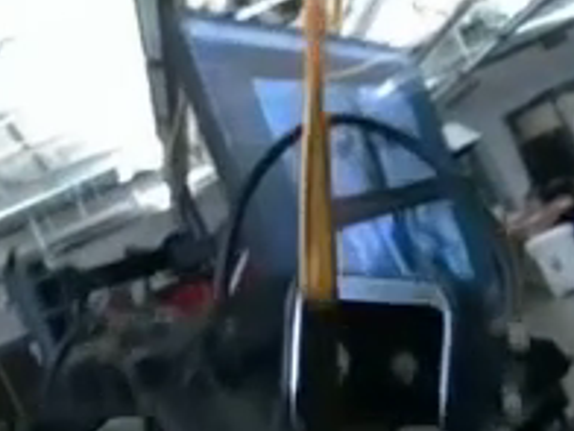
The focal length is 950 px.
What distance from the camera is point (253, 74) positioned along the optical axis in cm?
96.7

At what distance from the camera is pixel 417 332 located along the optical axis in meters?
0.271

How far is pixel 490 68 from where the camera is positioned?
4854 millimetres

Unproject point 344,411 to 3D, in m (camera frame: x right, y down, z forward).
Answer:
(0.015, 0.056, 0.268)

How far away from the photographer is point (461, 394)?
271mm

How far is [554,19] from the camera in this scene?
4.883 metres

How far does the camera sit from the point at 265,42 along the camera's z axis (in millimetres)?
1009

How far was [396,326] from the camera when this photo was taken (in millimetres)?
272

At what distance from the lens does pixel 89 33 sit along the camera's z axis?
168.27 inches

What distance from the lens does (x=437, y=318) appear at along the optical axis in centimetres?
27.1
